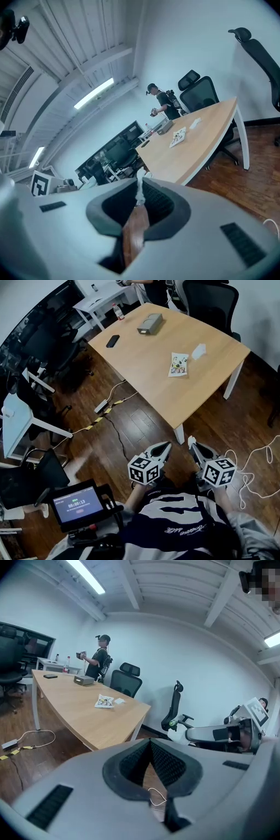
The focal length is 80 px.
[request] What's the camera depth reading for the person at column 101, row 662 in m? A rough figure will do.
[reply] 1.4
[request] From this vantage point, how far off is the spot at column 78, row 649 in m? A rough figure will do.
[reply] 2.1
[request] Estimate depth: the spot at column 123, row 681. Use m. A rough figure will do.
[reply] 1.4
